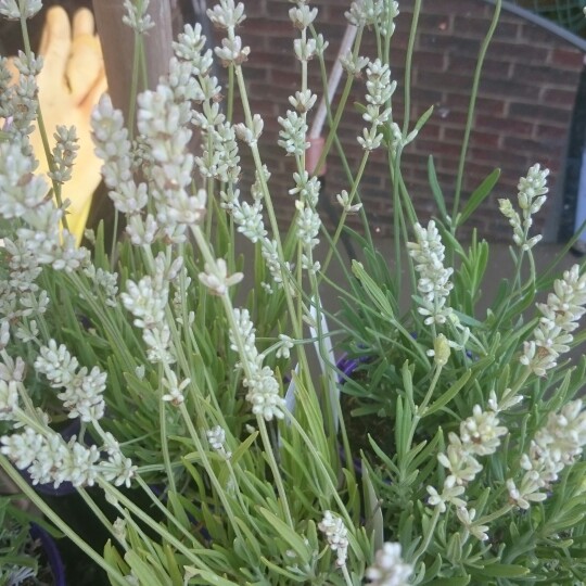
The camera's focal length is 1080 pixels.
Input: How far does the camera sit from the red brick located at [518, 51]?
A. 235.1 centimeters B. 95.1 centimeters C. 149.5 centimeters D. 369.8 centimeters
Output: D.
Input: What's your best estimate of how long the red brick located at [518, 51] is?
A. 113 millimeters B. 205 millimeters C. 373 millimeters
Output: B.
